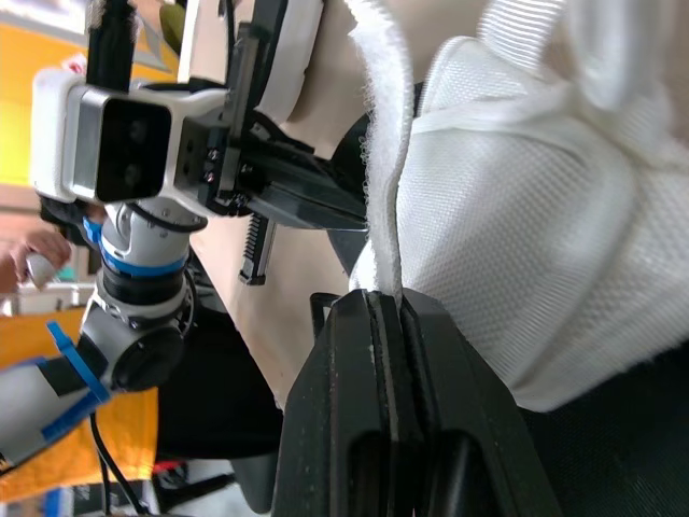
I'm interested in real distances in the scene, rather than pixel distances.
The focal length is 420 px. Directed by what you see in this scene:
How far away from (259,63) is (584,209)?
0.489 ft

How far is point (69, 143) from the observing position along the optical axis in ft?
0.50

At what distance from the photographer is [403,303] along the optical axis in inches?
3.22

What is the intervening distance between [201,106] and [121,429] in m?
0.64

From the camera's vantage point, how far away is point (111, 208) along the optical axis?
0.847ft

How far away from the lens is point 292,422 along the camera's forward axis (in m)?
0.06

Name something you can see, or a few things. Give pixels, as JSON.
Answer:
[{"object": "white strap", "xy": [388, 151]}]

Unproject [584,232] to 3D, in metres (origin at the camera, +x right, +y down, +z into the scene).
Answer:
(0.049, -0.007, 0.084)

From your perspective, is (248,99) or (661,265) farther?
(248,99)

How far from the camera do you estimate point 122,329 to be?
313 mm

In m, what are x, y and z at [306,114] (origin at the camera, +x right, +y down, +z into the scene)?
(-0.027, -0.108, 0.306)

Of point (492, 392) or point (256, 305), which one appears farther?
point (256, 305)

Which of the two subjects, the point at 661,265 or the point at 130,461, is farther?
the point at 130,461

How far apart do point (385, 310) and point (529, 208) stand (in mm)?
41

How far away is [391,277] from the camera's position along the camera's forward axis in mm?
87

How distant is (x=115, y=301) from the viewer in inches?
11.72

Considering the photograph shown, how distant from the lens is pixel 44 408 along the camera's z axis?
0.959ft

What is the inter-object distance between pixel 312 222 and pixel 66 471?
27.60 inches
